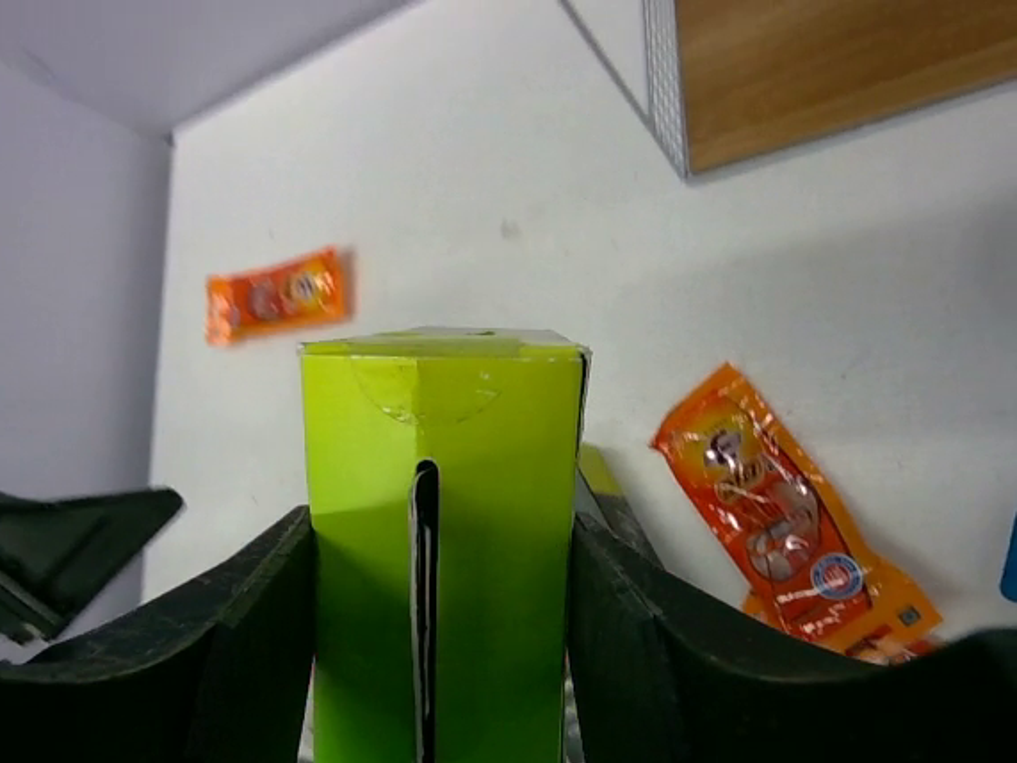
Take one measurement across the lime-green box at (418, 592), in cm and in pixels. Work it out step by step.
Physical size ≈ 4.6 cm
Opposite edges: (317, 592), (565, 592)
Size in pixels = 565 − 317 = 248 px
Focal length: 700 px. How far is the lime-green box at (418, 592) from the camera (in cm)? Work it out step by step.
Distance = focal length × physical size ÷ size in pixels = 700 × 4.6 ÷ 248 = 13.0 cm
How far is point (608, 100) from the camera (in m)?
0.53
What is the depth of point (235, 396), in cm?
73.8
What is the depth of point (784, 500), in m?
0.41
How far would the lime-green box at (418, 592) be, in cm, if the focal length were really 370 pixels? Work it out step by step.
Distance = focal length × physical size ÷ size in pixels = 370 × 4.6 ÷ 248 = 6.9 cm
